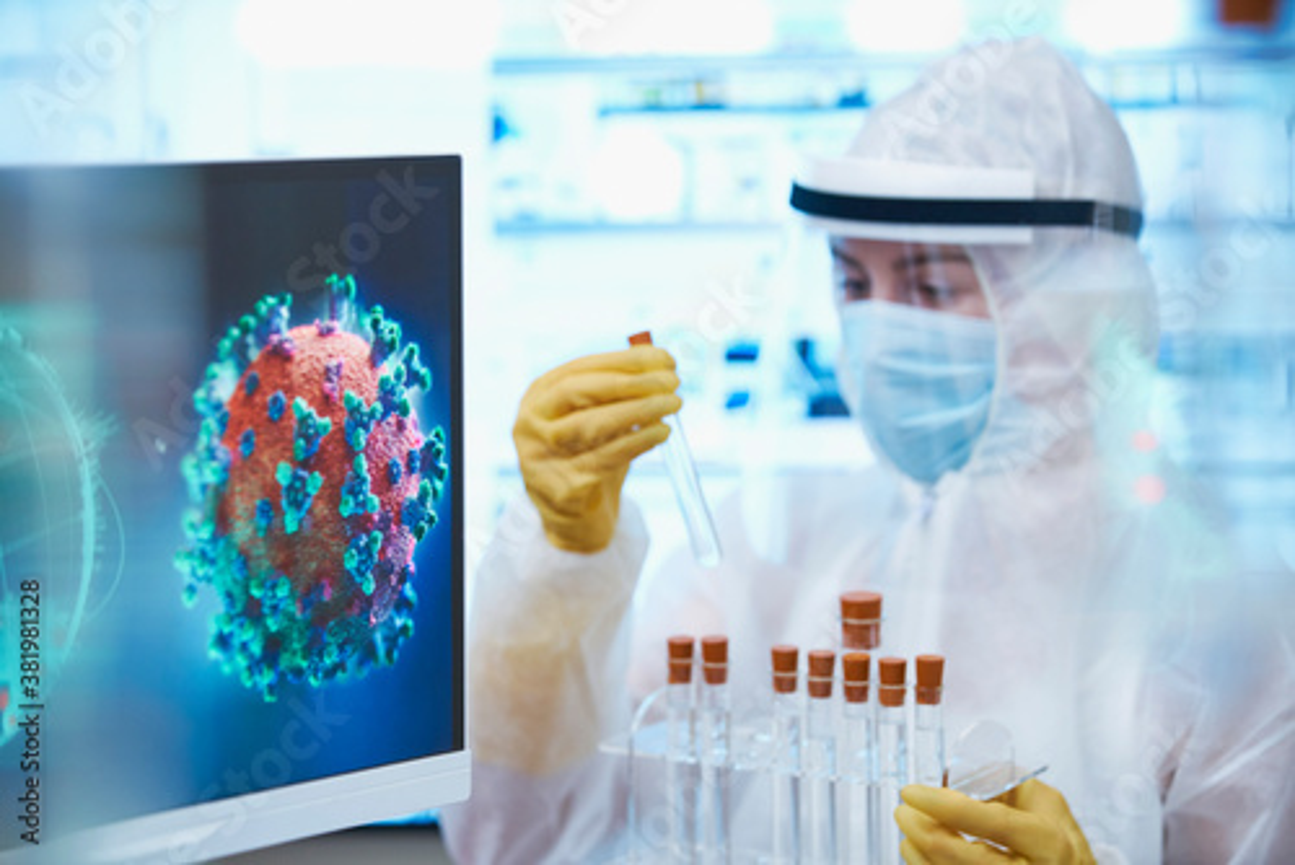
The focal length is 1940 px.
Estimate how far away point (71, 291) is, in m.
0.871
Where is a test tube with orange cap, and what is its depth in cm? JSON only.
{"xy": [687, 488], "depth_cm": 117.6}
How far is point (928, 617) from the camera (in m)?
1.276
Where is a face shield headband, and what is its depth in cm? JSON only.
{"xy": [941, 203], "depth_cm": 123.6}
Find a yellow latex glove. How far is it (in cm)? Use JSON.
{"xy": [591, 438], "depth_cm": 113.5}
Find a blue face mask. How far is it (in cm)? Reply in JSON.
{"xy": [918, 384], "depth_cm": 129.0}
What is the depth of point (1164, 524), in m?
1.223
